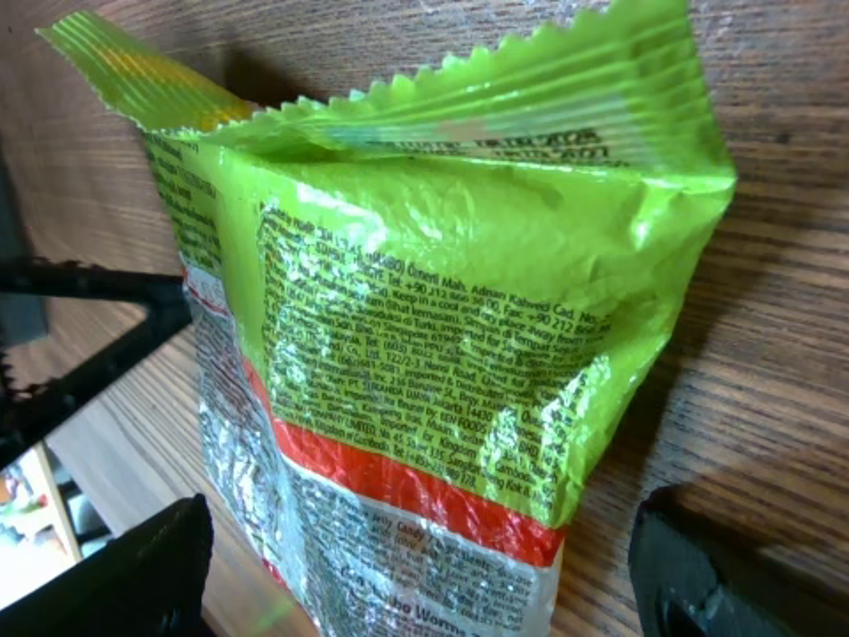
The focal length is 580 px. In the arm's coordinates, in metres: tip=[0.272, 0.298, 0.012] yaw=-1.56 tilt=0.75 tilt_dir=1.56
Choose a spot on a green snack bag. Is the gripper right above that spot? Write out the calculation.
Green snack bag: at (446, 227)
Where the gripper would land: (446, 508)
Gap right in the image ≈ 0.002 m
Gap up in the image ≈ 0.050 m
Image right, in the arm's axes = (cos(yaw), sin(yaw)) = (cos(-1.56), sin(-1.56)) = (0.011, -1.000)
Image up, in the arm's axes = (-sin(yaw), cos(yaw)) = (1.000, 0.011)
Move = gap right · image right + gap up · image up = 0.002 · (0.011, -1.000) + 0.050 · (1.000, 0.011) = (0.050, -0.001) m
Goal = tip + move = (0.272, 0.298) + (0.050, -0.001) = (0.322, 0.297) m
Length of the move = √(0.050² + (-0.001)²) = 0.050 m
Lined up (within 0.02 m)? 0.050 ≥ 0.02, so no
